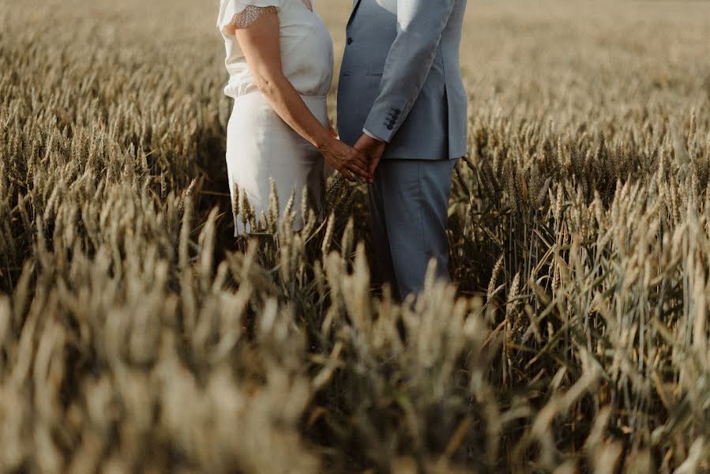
Q1. If I'm looking through this camera, how far away is the fitted white skirt at pixel <271, 158>? I need it in metres. No need to be exact.
A1. 2.9 m.

Q2. is the fitted white skirt at pixel <271, 158> thinner than 0.59 m across
Answer yes or no.
A2. Yes.

